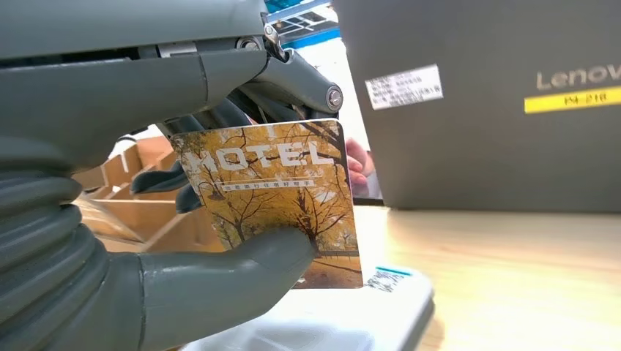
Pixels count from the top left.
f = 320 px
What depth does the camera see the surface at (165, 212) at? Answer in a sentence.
The surface at (165, 212) is at a depth of 6.9 in.
